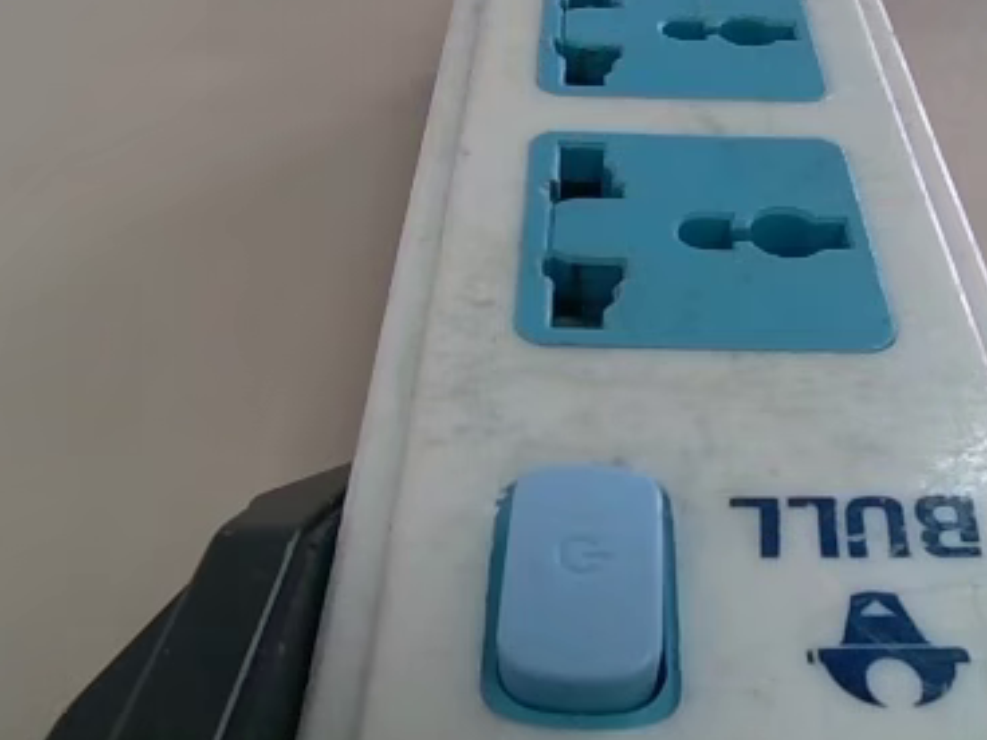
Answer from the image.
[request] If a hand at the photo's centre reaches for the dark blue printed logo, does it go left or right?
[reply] Right.
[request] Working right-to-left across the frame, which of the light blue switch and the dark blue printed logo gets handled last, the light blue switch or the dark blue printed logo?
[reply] The light blue switch.
